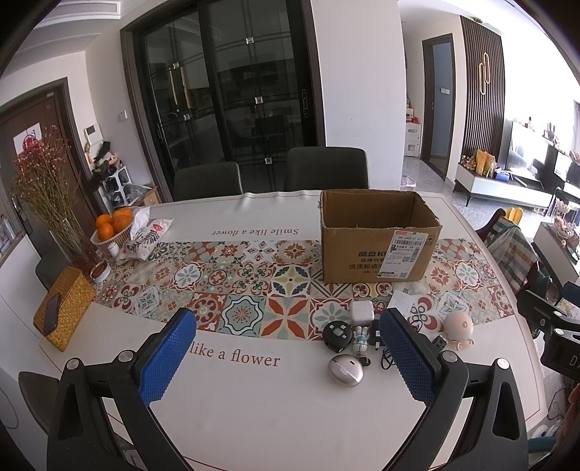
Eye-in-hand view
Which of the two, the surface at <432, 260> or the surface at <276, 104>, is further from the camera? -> The surface at <276, 104> is the more distant one.
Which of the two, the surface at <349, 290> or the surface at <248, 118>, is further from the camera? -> The surface at <248, 118> is the more distant one.
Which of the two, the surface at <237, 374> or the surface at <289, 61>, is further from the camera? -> The surface at <289, 61> is the more distant one.
